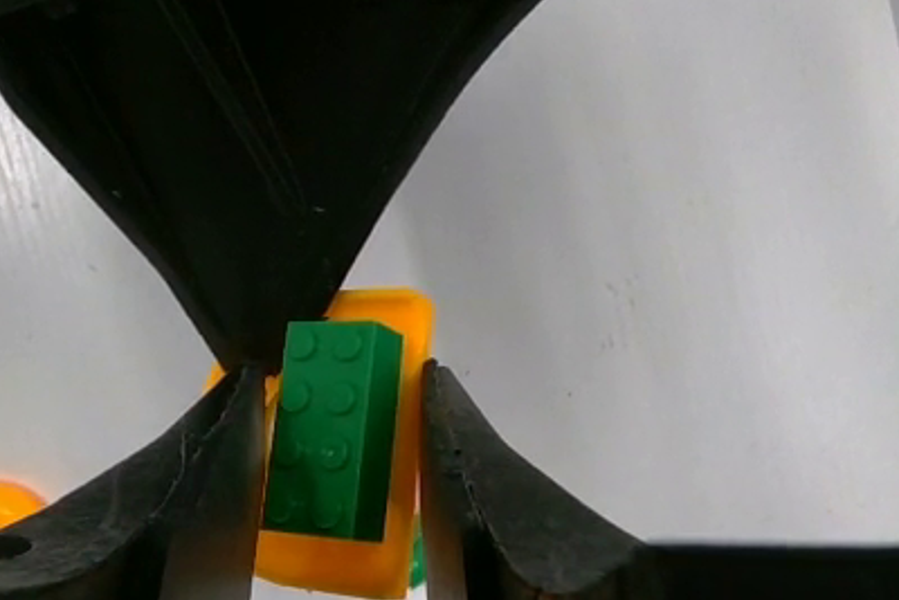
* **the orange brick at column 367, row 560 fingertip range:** 3.0 centimetres.
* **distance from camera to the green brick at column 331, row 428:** 13.0 centimetres.
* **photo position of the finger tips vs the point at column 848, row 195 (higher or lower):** Lower.
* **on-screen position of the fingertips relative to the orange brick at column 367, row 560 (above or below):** Above.
